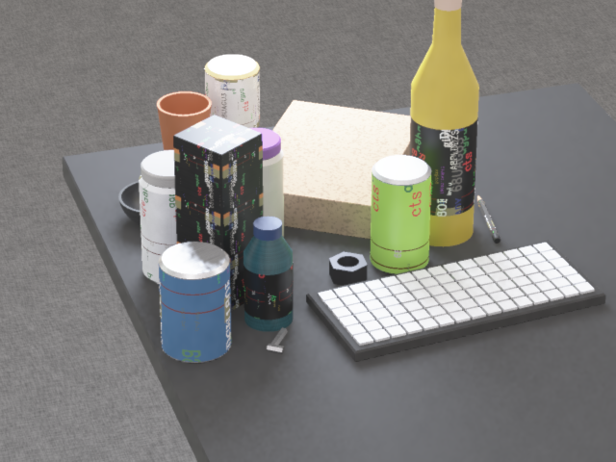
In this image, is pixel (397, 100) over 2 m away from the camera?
yep
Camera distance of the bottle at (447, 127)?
approx. 2.5 m
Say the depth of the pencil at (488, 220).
approx. 2.6 m
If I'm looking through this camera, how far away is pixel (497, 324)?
approx. 2.4 m
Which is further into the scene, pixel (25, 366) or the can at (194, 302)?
pixel (25, 366)
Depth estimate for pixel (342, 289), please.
approx. 2.4 m
